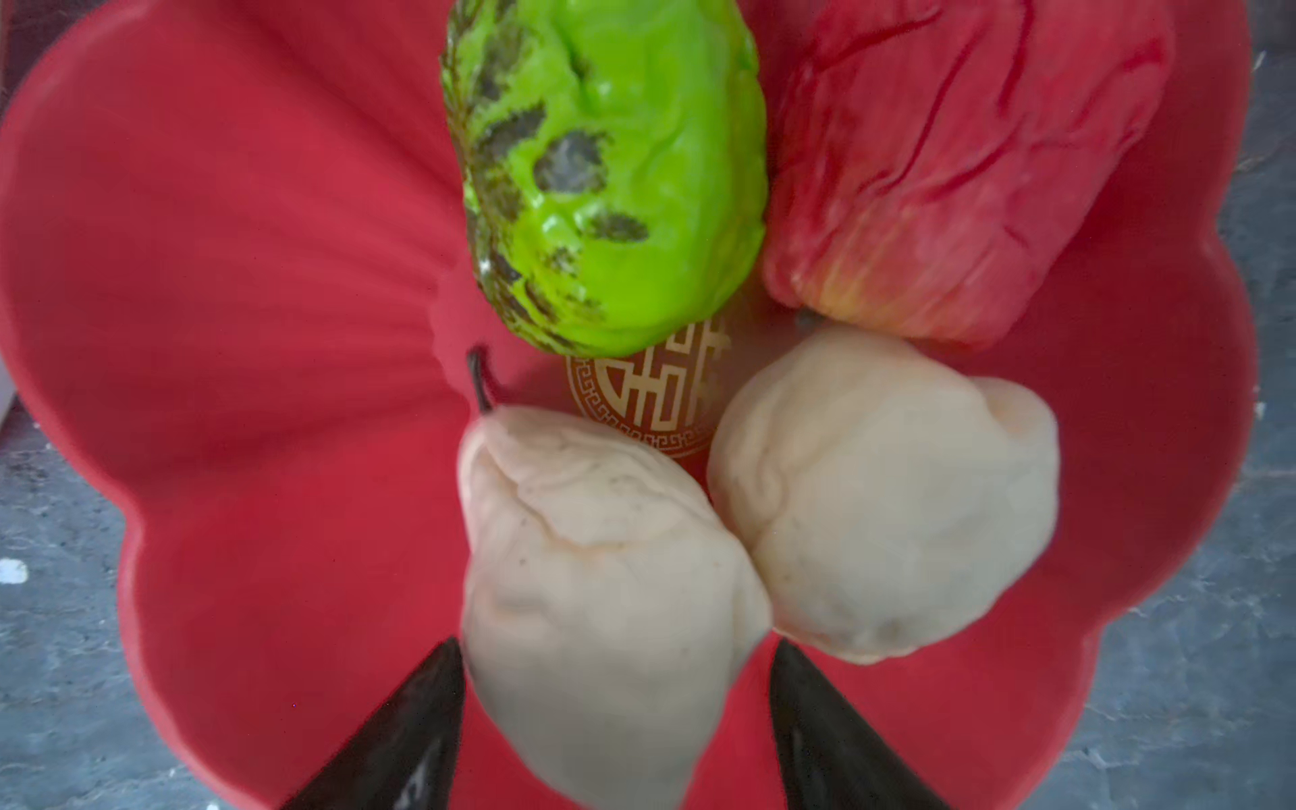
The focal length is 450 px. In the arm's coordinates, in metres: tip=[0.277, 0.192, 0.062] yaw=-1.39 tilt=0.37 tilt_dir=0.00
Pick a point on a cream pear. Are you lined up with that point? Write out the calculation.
Cream pear: pixel (597, 576)
Where the gripper would land: (616, 663)
Gap right in the picture ~ -0.005 m
Gap up in the picture ~ 0.023 m
Picture right, in the arm's axes = (cos(yaw), sin(yaw)) = (cos(-1.39), sin(-1.39)) = (0.180, -0.984)
Picture up, in the arm's axes = (-sin(yaw), cos(yaw)) = (0.984, 0.180)
Move = gap right * picture right + gap up * picture up = -0.005 * (0.180, -0.984) + 0.023 * (0.984, 0.180) = (0.022, 0.009) m
Target = tip + move = (0.277, 0.192) + (0.022, 0.009) = (0.299, 0.201) m
Length of the move = sqrt(0.022**2 + 0.009**2) = 0.024 m
Lined up (within 0.02 m)? 0.024 >= 0.02, so no
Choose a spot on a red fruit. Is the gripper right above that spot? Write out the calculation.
Red fruit: pixel (948, 163)
Where the gripper would land: (616, 663)
Gap right in the picture ~ 0.055 m
Gap up in the picture ~ 0.090 m
Picture right, in the arm's axes = (cos(yaw), sin(yaw)) = (cos(-1.39), sin(-1.39)) = (0.180, -0.984)
Picture up, in the arm's axes = (-sin(yaw), cos(yaw)) = (0.984, 0.180)
Move = gap right * picture right + gap up * picture up = 0.055 * (0.180, -0.984) + 0.090 * (0.984, 0.180) = (0.098, -0.038) m
Target = tip + move = (0.277, 0.192) + (0.098, -0.038) = (0.375, 0.154) m
Length of the move = sqrt(0.098**2 + (-0.038)**2) = 0.105 m
Lined up (within 0.02 m)? 0.105 >= 0.02, so no
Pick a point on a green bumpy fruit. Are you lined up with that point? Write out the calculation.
Green bumpy fruit: pixel (611, 174)
Where the gripper would land: (616, 663)
Gap right in the picture ~ -0.002 m
Gap up in the picture ~ 0.084 m
Picture right, in the arm's axes = (cos(yaw), sin(yaw)) = (cos(-1.39), sin(-1.39)) = (0.180, -0.984)
Picture up, in the arm's axes = (-sin(yaw), cos(yaw)) = (0.984, 0.180)
Move = gap right * picture right + gap up * picture up = -0.002 * (0.180, -0.984) + 0.084 * (0.984, 0.180) = (0.082, 0.017) m
Target = tip + move = (0.277, 0.192) + (0.082, 0.017) = (0.359, 0.209) m
Length of the move = sqrt(0.082**2 + 0.017**2) = 0.084 m
Lined up (within 0.02 m)? 0.084 >= 0.02, so no
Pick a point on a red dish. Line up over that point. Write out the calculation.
Red dish: pixel (245, 350)
Where the gripper would land: (616, 663)
Gap right in the picture ~ -0.083 m
Gap up in the picture ~ 0.061 m
Picture right, in the arm's axes = (cos(yaw), sin(yaw)) = (cos(-1.39), sin(-1.39)) = (0.180, -0.984)
Picture up, in the arm's axes = (-sin(yaw), cos(yaw)) = (0.984, 0.180)
Move = gap right * picture right + gap up * picture up = -0.083 * (0.180, -0.984) + 0.061 * (0.984, 0.180) = (0.045, 0.093) m
Target = tip + move = (0.277, 0.192) + (0.045, 0.093) = (0.322, 0.285) m
Length of the move = sqrt(0.045**2 + 0.093**2) = 0.103 m
Lined up already (within 0.02 m)? 0.103 >= 0.02, so no
